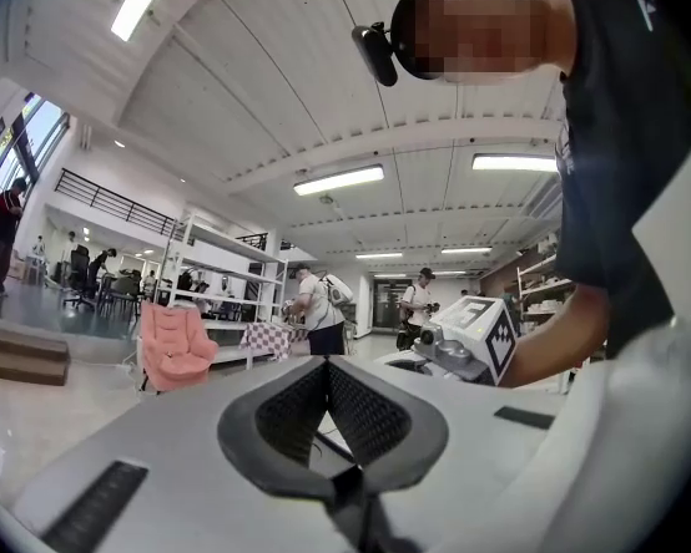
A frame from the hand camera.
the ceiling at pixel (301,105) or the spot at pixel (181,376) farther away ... The ceiling at pixel (301,105)
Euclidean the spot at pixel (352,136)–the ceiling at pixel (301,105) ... 0.68m
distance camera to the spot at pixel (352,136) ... 1.84m
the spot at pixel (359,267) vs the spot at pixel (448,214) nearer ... The spot at pixel (448,214)
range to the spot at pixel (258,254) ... 3.16m
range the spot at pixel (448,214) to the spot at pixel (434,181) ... 1.09m
